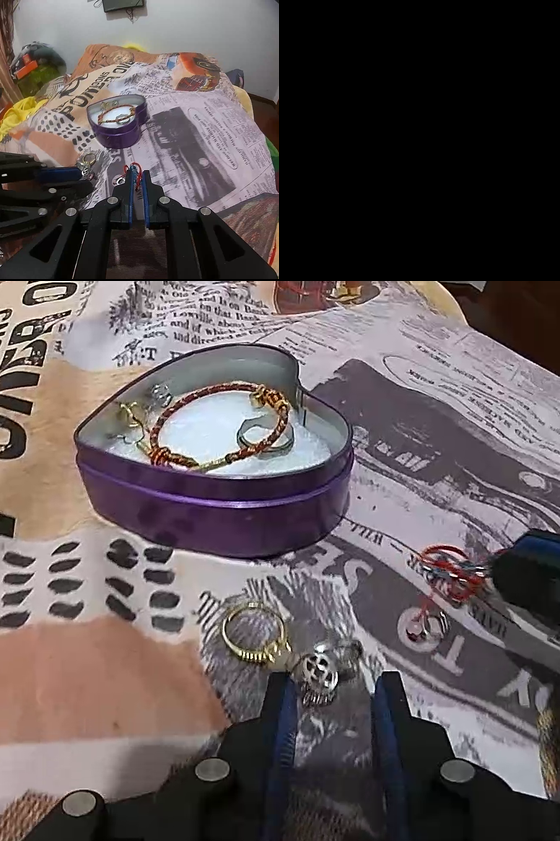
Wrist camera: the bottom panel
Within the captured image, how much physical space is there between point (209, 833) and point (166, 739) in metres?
0.038

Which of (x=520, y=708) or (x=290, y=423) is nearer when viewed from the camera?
(x=520, y=708)

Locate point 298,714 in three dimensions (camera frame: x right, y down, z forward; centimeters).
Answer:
(0.5, 4.4, 12.2)

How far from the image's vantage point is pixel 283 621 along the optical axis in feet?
0.461

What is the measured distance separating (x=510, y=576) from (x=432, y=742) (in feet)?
0.193

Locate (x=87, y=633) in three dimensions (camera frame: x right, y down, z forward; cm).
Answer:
(-5.5, 2.0, 11.7)

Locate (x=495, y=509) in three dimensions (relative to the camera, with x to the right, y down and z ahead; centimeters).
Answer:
(8.9, -2.2, 16.8)

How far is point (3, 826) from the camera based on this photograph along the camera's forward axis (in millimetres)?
69

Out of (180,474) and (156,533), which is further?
(156,533)

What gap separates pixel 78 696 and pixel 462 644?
117mm

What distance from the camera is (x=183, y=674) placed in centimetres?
12.4

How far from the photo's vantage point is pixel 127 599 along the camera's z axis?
0.138 m

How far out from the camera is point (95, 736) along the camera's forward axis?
94 millimetres

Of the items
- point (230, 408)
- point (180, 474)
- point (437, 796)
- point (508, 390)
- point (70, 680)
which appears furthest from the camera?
point (508, 390)

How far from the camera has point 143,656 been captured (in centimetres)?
12.1

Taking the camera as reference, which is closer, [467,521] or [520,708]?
[520,708]

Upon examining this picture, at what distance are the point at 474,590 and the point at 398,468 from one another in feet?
0.210

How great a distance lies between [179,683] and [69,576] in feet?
0.168

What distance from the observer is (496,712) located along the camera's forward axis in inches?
4.64

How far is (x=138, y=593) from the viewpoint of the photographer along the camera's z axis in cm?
14.2

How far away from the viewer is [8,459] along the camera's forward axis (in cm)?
15.0

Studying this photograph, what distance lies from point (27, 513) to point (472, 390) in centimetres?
23.4

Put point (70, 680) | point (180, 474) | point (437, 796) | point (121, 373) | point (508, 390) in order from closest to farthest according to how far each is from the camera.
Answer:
point (437, 796)
point (70, 680)
point (180, 474)
point (121, 373)
point (508, 390)
